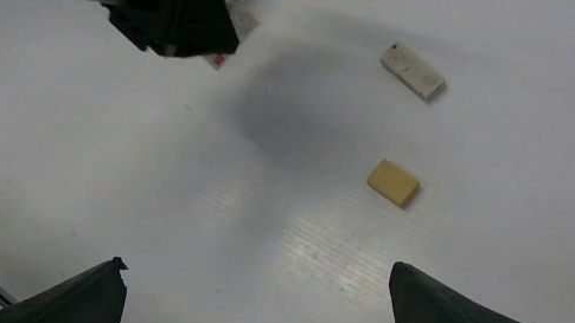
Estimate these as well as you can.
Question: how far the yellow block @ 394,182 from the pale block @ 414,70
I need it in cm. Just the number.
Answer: 9.4

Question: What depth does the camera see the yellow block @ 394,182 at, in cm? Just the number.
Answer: 33.7

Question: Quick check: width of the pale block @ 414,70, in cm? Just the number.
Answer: 2.5

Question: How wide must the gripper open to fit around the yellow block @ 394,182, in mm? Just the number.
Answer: 23

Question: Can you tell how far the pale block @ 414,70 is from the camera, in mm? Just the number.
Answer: 358

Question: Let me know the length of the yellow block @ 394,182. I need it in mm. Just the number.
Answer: 35

